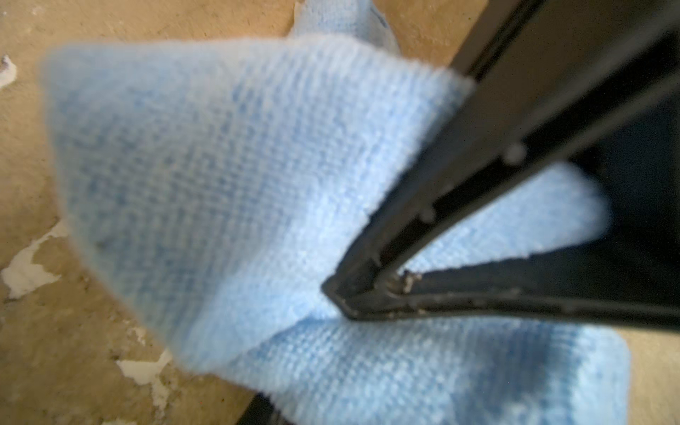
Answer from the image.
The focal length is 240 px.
Prompt: Given the point at (55, 319) and the point at (463, 16), return the one farther from the camera. Reply in plain English.
Response: It's the point at (463, 16).

Prompt: The point at (376, 13) is less than 6.1 cm from camera, true? Reply YES or NO.
Response: NO.

Prompt: Can you tell if the point at (86, 29) is closer to the camera than the point at (64, 344)? Reply YES or NO.
Response: NO.

Prompt: Does the point at (112, 309) fall at a range of less than 4.1 cm from the camera? Reply YES or NO.
Response: NO.

